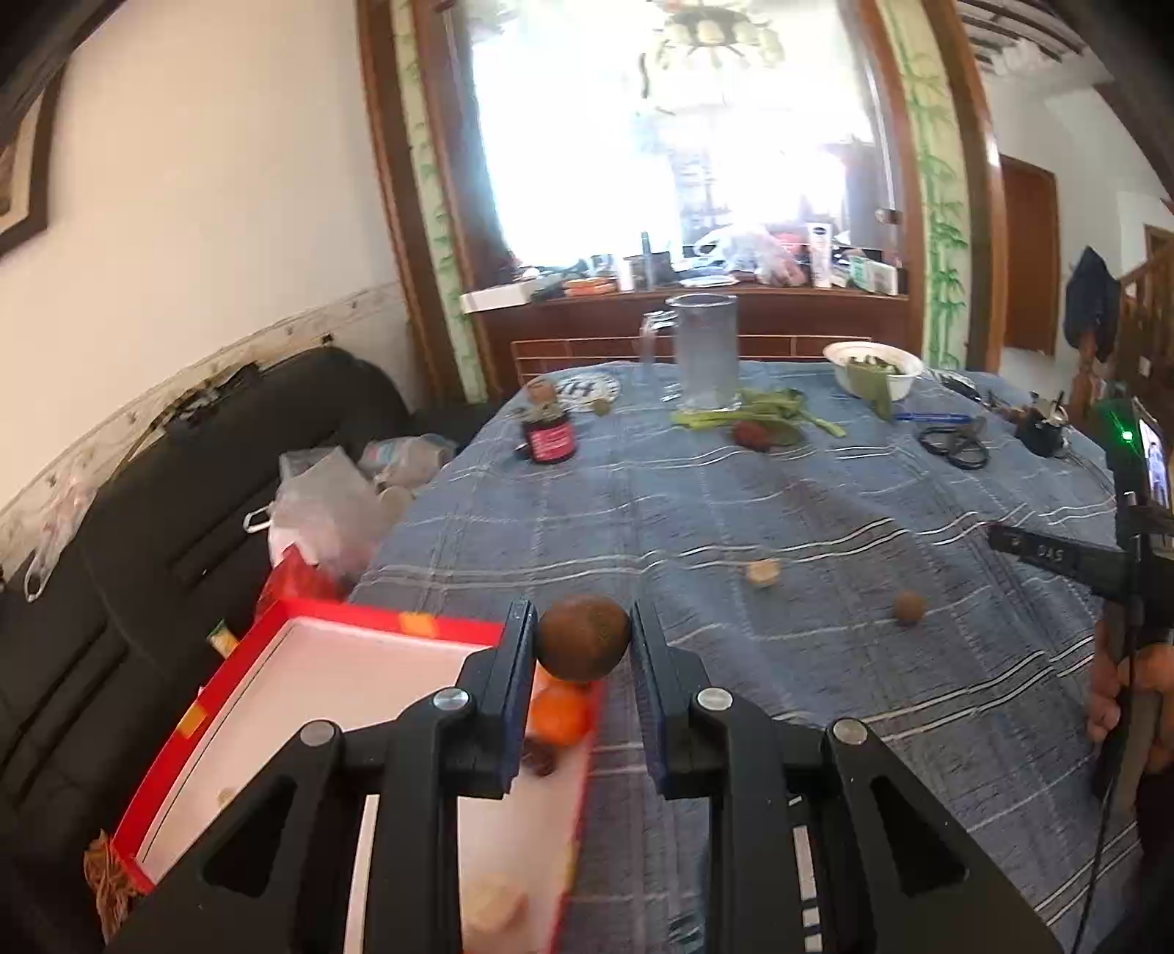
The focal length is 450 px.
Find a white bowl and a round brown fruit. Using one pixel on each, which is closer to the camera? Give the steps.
White bowl: pixel (899, 385), depth ≈ 47.4 cm
Round brown fruit: pixel (580, 643), depth ≈ 10.5 cm
Comparison: 10.5 < 47.4
Closer to the camera: round brown fruit
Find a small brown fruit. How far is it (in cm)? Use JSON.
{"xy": [907, 607], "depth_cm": 23.1}
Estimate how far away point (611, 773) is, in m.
0.199
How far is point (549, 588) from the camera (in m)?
0.326
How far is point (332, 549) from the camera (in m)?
0.680
